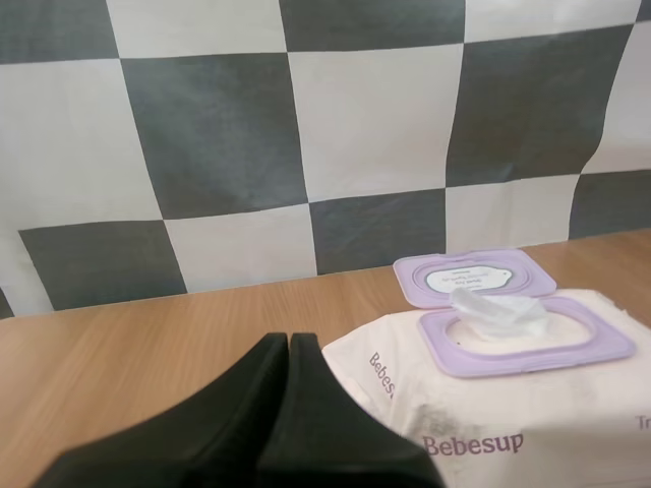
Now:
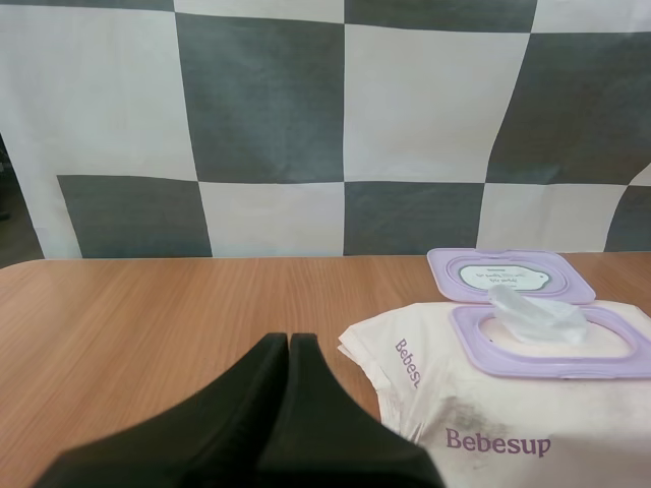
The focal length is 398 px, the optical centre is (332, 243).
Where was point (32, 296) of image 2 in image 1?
[2, 357]
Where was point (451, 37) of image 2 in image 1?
[390, 54]
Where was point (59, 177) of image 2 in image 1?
[21, 232]
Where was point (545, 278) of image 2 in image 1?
[508, 274]
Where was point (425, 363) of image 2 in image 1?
[398, 374]
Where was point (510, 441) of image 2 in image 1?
[484, 441]
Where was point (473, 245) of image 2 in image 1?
[440, 250]
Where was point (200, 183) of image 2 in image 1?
[166, 221]
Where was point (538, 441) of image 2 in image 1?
[511, 437]
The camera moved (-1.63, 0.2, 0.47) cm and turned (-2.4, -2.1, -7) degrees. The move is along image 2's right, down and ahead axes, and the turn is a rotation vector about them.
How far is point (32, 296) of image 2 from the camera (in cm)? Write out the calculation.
In image 1: (2, 357)
Lens distortion: small
Without the rotation = (2, 357) rotated by (2.4, 2.1, 7) degrees = (19, 298)
Parallax in x = 19 - 32 = -13 px
Pixels from centre = 19 - 332 = -313 px
Depth = (focal length * move right - pixels from centre * move ahead) / parallax = (398 * (-1.63) - (-313) * 0.47) / (-13) = (-648.74 - (-147.11)) / (-13) = -501.63 / (-13) = 38.6 cm
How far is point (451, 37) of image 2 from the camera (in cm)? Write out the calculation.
In image 1: (390, 54)
Lens distortion: small
Without the rotation = (390, 54) rotated by (2.4, 2.1, 7) degrees = (431, 41)
Parallax in x = 431 - 451 = -20 px
Pixels from centre = 431 - 332 = 99 px
Depth = (focal length * move right - pixels from centre * move ahead) / parallax = (398 * (-1.63) - 99 * 0.47) / (-20) = (-648.74 - 46.53) / (-20) = -695.27 / (-20) = 34.8 cm
